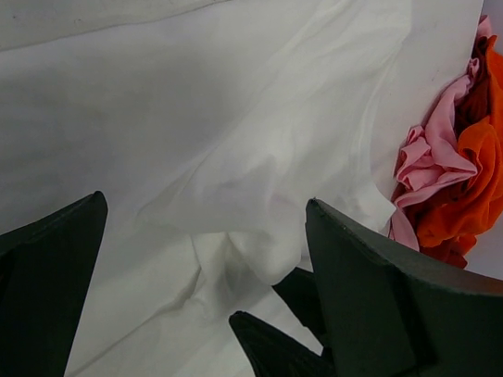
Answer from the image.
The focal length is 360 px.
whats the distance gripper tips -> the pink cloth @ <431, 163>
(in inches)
around 14.1 in

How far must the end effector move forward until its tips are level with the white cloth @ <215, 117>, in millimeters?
around 63 mm

